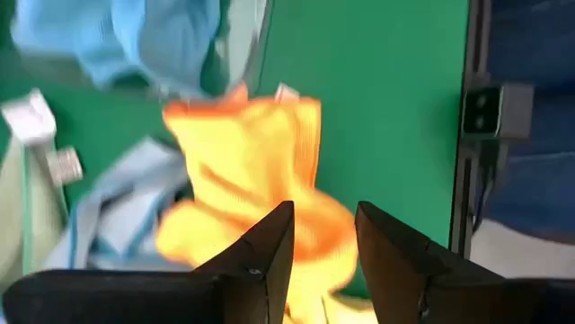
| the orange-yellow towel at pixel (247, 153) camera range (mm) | 251 |
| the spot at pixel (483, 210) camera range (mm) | 282 |
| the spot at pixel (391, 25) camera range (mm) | 284 |
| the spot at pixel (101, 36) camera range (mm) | 246 |
